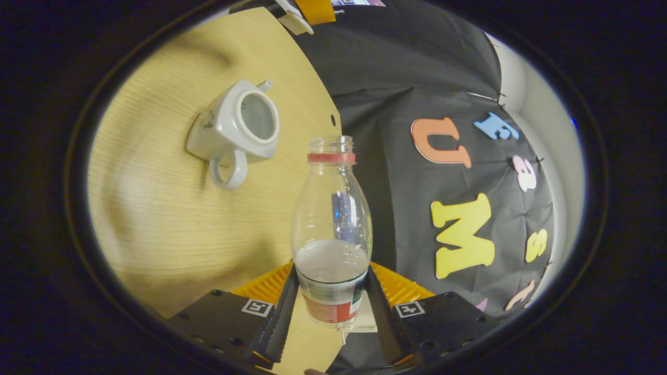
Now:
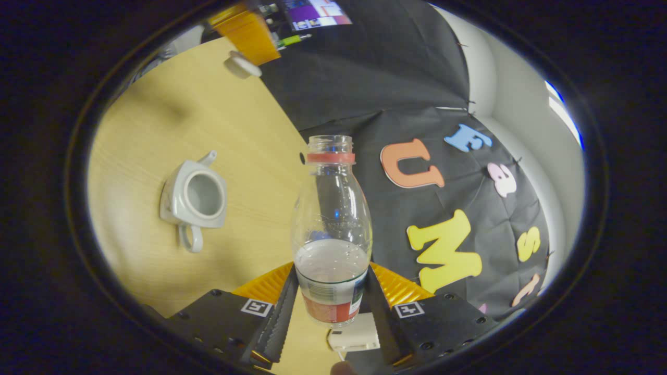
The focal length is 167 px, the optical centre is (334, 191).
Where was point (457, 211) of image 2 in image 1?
[481, 195]
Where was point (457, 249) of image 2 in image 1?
[476, 233]
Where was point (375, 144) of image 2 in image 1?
[407, 116]
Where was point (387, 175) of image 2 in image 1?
[417, 147]
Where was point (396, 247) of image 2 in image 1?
[419, 222]
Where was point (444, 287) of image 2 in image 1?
[457, 272]
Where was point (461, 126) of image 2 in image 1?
[491, 114]
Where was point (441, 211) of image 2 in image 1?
[465, 191]
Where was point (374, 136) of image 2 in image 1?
[406, 108]
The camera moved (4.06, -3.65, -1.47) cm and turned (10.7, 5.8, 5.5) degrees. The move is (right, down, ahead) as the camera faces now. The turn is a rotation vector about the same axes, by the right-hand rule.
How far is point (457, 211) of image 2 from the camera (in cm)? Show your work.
Same point in image 1: (481, 195)
Lens distortion: too large to triangulate
Estimated depth ≈ 58.7 cm
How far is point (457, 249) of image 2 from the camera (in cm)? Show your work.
Same point in image 1: (476, 233)
Lens distortion: too large to triangulate
Estimated depth ≈ 50.1 cm
